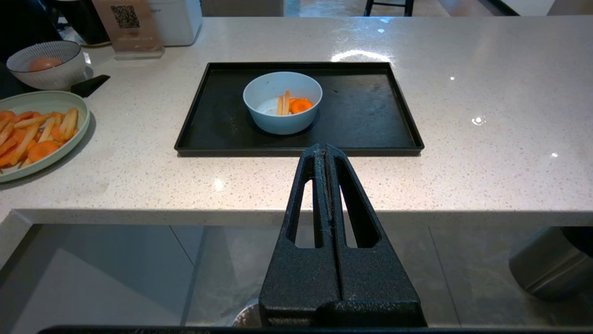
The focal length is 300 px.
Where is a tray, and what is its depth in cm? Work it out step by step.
Location: (363, 123)
Edges: (190, 109), (408, 108)
Apparent size = √((408 - 190)² + (109 - 108)²) = 218 px
Actual size ≈ 36.1 cm
Distance from the camera = focal length · actual size / apparent size = 300 · 36.1 / 218 = 49.7 cm
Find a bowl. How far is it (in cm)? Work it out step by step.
Location: (268, 86)
Edges: (245, 103), (318, 103)
Apparent size = 318 - 245 = 73 px
Actual size ≈ 11.6 cm
Distance from the camera = focal length · actual size / apparent size = 300 · 11.6 / 73 = 47.7 cm
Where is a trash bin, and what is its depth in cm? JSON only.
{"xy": [550, 262], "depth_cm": 100.7}
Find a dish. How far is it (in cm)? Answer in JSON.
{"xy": [44, 102], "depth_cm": 49.8}
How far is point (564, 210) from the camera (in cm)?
39.0
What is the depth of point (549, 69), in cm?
62.1
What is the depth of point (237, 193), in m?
0.399
